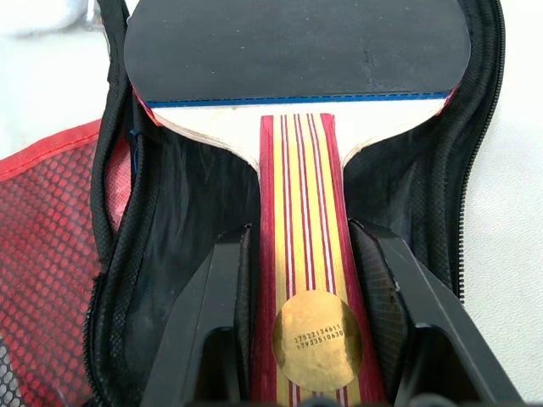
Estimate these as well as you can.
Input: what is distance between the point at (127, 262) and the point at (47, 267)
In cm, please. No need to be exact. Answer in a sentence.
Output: I'd say 4cm.
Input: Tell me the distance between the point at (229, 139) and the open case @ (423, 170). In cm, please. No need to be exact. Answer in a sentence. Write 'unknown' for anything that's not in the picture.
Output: It's about 7cm.
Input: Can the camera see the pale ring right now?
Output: no
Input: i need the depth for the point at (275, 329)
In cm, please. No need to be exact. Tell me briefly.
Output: 8cm.
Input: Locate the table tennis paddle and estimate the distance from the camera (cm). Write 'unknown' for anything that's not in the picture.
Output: (297, 52), 13cm
